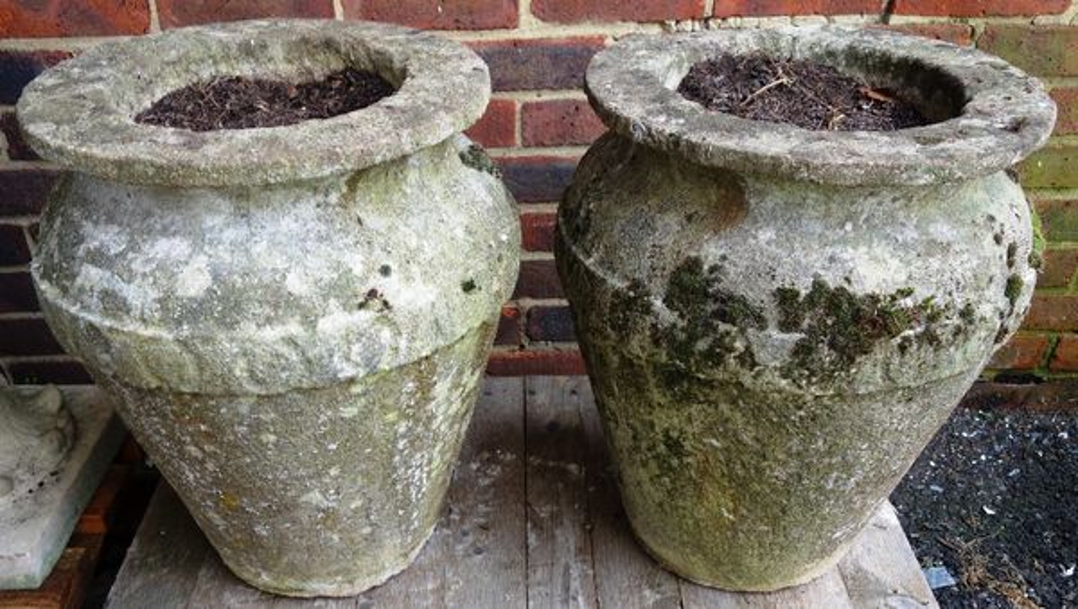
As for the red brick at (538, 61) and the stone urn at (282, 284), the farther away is the red brick.
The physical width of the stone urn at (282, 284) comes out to 45.1 cm.
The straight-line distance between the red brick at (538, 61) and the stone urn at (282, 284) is 62.7 cm.
